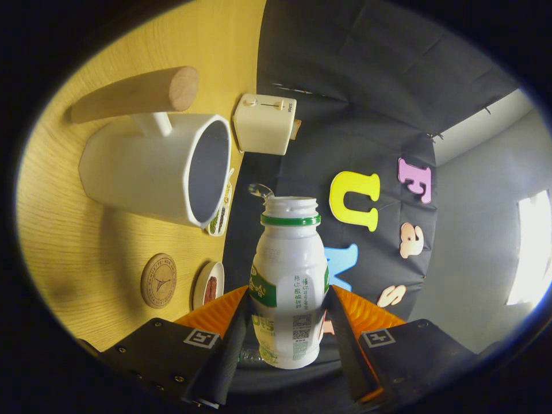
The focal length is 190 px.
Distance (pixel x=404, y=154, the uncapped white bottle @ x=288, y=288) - 116.6 cm
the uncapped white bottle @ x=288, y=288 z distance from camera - 10.3 cm
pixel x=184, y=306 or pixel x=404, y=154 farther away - pixel x=404, y=154
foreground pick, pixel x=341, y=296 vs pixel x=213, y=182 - pixel x=341, y=296
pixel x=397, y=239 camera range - 82.6 cm
